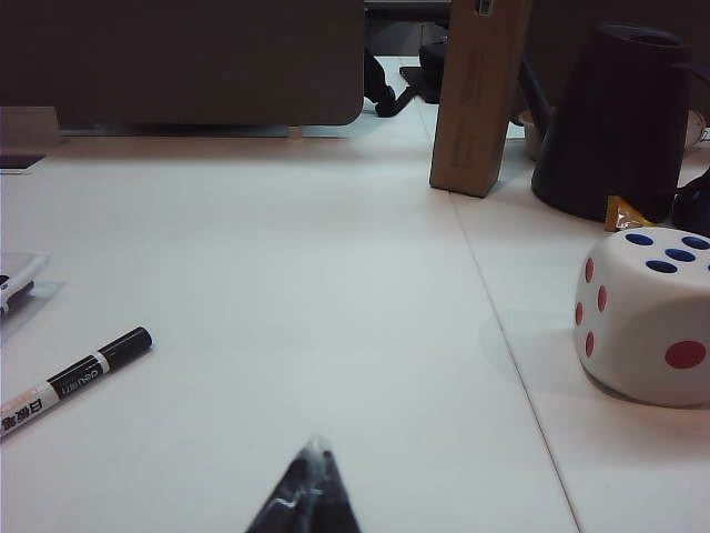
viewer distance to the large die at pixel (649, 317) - 27.7 cm
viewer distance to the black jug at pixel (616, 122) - 49.0 cm
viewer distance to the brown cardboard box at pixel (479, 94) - 53.2 cm
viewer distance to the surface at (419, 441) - 28.2 cm
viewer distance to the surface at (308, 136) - 77.5 cm
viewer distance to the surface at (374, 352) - 34.6 cm
